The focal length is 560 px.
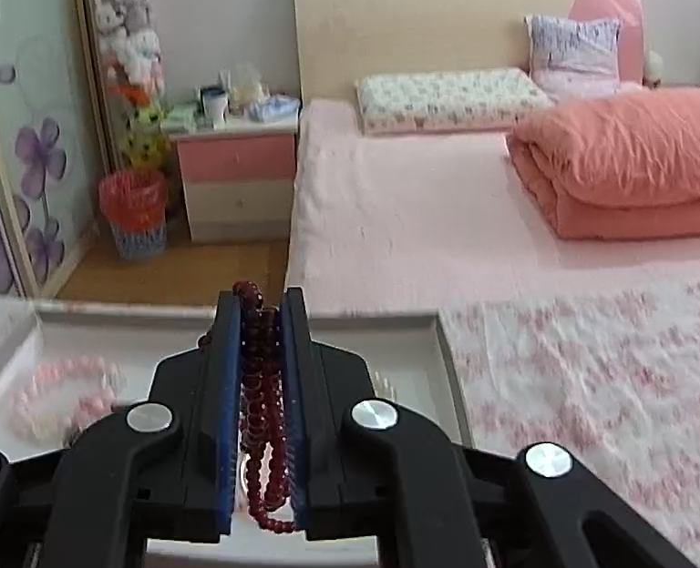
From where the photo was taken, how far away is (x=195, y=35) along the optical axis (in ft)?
6.71

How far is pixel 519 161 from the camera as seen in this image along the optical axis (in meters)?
1.48

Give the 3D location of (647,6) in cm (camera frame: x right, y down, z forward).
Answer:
(139.3, -113.2, 204.5)

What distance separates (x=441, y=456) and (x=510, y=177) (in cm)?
149.7

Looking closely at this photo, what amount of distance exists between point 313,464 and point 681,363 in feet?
1.36

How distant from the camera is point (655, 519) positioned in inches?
10.90

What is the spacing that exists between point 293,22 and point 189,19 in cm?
42.8

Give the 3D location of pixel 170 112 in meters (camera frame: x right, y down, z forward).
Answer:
(-0.693, -0.660, 2.034)

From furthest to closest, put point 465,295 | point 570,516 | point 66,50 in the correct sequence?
point 66,50 > point 465,295 > point 570,516

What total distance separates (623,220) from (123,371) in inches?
42.17

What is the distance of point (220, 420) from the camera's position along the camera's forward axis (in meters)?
0.08

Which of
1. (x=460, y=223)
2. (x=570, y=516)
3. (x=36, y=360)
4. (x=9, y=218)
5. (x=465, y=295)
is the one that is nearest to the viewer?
(x=570, y=516)

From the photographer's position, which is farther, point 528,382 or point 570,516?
point 528,382

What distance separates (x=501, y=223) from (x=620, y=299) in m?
0.81

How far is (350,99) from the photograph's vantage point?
2.13 m

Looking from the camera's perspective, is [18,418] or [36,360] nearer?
[18,418]

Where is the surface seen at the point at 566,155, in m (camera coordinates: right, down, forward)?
(0.467, -0.251, 1.115)

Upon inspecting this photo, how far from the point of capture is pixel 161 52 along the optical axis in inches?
81.59

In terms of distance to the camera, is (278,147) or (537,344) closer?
(537,344)

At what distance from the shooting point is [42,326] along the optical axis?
41.9 centimetres

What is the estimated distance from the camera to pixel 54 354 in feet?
1.35

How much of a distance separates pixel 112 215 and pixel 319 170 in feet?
2.87

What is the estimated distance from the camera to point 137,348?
0.42 meters
